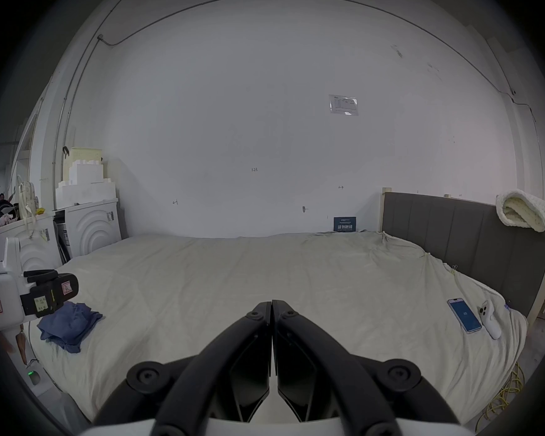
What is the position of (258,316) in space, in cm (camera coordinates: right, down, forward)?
(-0.8, 5.1, 8.3)

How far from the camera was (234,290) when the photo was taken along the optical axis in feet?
1.753

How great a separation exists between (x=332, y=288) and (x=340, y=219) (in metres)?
0.799

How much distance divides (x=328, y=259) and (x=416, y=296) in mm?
415

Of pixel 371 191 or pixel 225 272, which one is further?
pixel 371 191

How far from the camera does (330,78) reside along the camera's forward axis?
3.422 ft

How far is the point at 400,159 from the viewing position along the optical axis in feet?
3.681

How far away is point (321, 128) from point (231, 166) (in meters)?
0.694

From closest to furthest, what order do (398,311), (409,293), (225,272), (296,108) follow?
(398,311) < (409,293) < (225,272) < (296,108)

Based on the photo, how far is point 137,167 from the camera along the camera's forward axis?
122.5 centimetres

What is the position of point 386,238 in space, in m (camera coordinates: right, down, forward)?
(0.666, 0.116, 0.890)

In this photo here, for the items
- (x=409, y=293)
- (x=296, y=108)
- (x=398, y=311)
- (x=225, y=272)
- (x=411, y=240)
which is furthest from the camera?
(x=296, y=108)

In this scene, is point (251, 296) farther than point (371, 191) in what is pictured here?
No

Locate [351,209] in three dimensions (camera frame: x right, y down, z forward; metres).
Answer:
(0.583, -0.063, 1.215)

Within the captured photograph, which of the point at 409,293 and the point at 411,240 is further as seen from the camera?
the point at 411,240

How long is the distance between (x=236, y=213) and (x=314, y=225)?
1.852ft

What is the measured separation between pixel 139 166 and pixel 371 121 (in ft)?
6.336

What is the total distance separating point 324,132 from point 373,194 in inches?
23.14

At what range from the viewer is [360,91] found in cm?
104.8

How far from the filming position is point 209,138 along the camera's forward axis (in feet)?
3.858

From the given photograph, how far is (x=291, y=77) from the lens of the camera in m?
1.064

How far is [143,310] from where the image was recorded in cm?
38.6

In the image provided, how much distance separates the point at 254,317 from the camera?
0.268 ft
